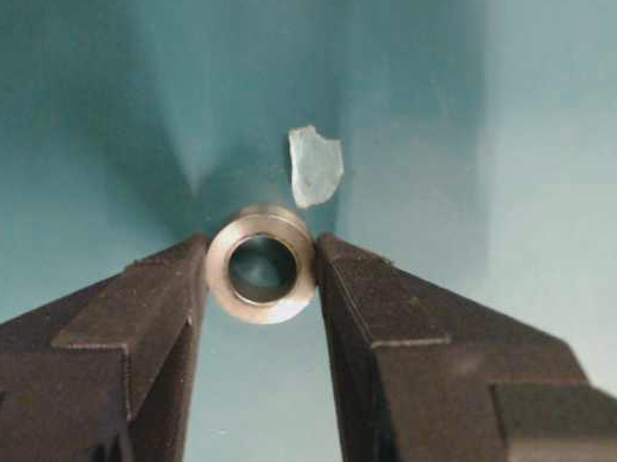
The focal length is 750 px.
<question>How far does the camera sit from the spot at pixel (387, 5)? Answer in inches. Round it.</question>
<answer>6</answer>
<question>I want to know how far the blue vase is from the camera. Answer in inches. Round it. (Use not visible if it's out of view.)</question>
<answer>not visible</answer>
